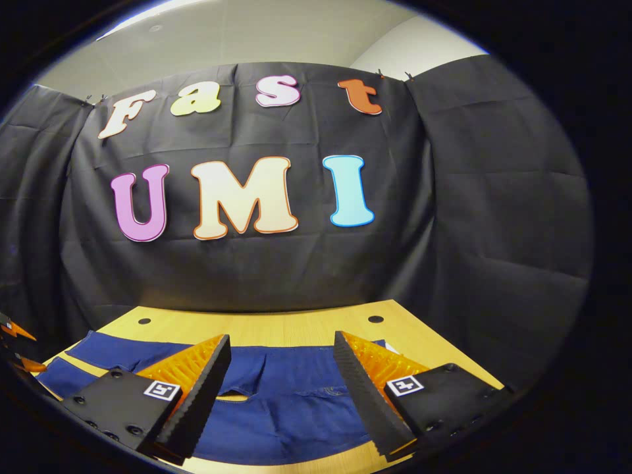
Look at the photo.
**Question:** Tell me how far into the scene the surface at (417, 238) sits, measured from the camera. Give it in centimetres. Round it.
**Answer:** 96 cm.

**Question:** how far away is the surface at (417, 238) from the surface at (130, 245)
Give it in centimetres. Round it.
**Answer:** 129 cm.

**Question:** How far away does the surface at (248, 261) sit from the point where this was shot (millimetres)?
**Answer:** 774 mm.

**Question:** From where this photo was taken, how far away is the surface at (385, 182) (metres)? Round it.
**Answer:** 0.89 m.

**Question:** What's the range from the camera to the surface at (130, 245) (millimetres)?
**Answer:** 613 mm.

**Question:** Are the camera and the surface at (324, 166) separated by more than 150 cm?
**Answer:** No.

